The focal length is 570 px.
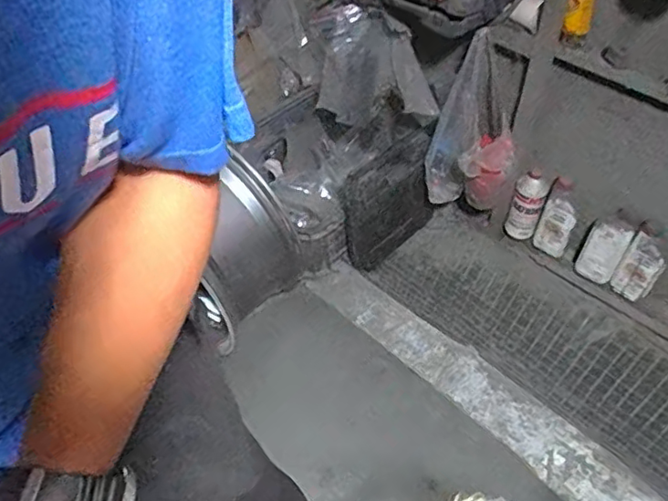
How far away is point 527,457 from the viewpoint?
118.7 centimetres

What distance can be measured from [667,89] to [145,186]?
1127 millimetres

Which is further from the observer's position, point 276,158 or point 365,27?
point 276,158

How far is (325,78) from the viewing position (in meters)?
1.380

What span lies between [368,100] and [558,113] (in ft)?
1.469

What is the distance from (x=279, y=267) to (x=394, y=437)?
432 mm

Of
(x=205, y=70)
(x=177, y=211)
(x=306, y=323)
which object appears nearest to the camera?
(x=205, y=70)

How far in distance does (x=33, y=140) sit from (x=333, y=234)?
1194 millimetres

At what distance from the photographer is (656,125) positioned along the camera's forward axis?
44.67 inches

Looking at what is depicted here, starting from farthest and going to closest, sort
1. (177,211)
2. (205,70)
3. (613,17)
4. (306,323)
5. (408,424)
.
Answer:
1. (306,323)
2. (408,424)
3. (613,17)
4. (177,211)
5. (205,70)

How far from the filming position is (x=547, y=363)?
1.329 meters

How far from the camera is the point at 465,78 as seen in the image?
127.7 cm

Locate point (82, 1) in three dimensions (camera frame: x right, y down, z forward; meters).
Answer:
(-0.082, -0.082, 0.196)

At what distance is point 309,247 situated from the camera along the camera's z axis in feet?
4.602

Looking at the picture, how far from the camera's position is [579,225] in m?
1.371

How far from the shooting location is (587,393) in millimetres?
1267

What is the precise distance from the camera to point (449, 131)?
4.441ft

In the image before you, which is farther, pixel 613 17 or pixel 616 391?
pixel 616 391

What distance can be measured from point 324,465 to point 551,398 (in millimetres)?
545

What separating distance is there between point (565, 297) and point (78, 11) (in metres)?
1.455

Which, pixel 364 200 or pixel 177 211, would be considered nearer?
pixel 177 211

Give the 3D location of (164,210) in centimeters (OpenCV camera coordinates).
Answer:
(-9.5, -2.3, 33.5)

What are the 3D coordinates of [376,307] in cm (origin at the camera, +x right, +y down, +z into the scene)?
(10.9, 14.5, 143.8)
